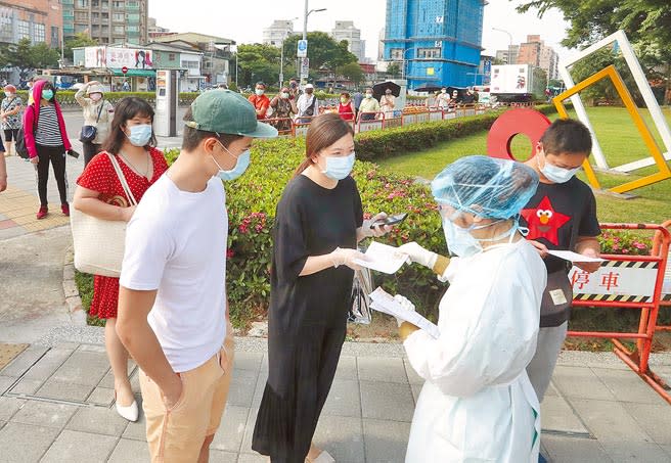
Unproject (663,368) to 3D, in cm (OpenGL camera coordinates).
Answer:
(245, -102, -423)

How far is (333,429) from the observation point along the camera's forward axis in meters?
3.20

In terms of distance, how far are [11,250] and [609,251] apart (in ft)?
18.9

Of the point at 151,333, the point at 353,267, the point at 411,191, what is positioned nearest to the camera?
the point at 151,333

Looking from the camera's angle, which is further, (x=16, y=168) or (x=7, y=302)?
(x=16, y=168)

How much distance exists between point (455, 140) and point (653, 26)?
9.70m

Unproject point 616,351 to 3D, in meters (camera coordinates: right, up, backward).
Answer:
(2.16, -0.92, -4.36)

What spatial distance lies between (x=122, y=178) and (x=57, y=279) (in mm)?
2865

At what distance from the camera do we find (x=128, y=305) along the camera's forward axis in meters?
1.65

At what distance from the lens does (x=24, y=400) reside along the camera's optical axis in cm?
331

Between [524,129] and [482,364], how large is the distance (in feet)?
10.8

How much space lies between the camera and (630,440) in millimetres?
3271

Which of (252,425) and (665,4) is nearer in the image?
(252,425)

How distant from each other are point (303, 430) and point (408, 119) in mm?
17487

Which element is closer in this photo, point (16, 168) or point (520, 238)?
point (520, 238)

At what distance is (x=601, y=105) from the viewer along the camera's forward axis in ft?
138

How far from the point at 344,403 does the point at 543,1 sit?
10.4 metres

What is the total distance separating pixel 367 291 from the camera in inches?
108

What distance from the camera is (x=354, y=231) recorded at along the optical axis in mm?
2652

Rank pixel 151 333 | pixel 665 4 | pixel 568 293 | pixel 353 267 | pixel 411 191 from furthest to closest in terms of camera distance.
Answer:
pixel 665 4 > pixel 411 191 > pixel 568 293 > pixel 353 267 > pixel 151 333

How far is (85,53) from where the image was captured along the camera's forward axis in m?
54.0

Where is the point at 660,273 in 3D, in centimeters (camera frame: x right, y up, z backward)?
(229, -30, -399)

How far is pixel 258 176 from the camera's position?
6141 mm
